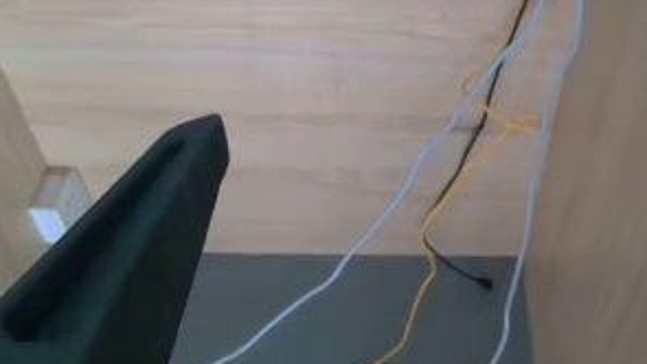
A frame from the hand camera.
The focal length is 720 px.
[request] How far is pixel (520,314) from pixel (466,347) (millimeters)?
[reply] approx. 102 mm
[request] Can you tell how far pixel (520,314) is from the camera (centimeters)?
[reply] approx. 112.8 cm
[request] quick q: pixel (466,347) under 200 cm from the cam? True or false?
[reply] true
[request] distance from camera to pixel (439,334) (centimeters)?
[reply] approx. 112.4 cm
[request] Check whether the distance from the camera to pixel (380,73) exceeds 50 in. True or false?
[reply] false
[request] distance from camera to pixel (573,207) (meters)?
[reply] approx. 0.870 m
